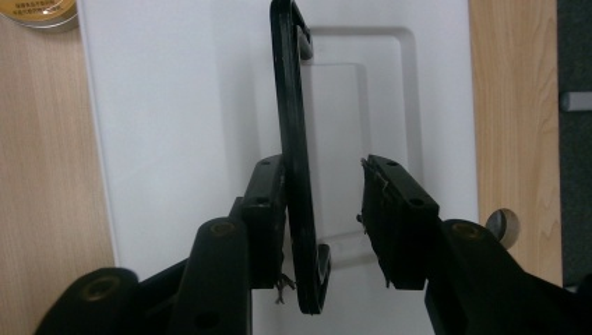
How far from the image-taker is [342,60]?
14.0cm

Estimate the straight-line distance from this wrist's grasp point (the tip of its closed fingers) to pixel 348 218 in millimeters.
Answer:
40

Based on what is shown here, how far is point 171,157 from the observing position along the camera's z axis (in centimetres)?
12.3

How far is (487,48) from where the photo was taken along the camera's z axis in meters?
0.322

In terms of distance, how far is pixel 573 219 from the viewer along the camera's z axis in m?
1.159

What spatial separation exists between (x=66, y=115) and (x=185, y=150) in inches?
7.13

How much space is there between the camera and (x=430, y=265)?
0.247 ft

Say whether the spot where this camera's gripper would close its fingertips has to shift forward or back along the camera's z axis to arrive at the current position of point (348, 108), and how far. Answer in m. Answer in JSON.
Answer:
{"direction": "forward", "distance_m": 0.028}

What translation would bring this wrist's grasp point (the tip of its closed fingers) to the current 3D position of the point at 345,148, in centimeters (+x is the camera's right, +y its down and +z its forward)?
(1.4, -1.5, 2.9)

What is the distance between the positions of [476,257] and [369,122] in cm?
9.2

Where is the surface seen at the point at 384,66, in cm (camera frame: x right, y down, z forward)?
(4.3, -4.9, 14.6)

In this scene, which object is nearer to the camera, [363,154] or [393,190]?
[393,190]

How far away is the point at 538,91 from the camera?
1.121 ft

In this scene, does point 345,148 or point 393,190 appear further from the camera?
point 345,148

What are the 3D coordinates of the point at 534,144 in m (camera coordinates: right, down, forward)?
(0.274, -0.026, 0.346)

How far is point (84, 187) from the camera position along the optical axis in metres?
0.245

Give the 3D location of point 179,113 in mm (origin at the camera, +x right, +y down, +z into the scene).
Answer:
(-47, -22, 124)

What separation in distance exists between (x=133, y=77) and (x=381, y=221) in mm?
108

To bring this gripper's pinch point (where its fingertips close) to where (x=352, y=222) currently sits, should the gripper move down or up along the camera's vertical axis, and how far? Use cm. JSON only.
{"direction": "down", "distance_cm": 2.0}

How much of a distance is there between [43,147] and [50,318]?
0.249 m

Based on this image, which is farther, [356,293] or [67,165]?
[67,165]

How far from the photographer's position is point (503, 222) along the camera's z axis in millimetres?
359

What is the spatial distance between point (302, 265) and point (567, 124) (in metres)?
1.454

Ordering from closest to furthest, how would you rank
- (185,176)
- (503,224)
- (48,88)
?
1. (185,176)
2. (48,88)
3. (503,224)

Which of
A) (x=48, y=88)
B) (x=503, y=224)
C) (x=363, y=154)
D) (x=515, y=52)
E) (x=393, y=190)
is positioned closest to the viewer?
(x=393, y=190)

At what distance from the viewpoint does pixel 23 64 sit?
0.759 ft

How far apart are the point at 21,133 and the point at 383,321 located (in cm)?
28.8
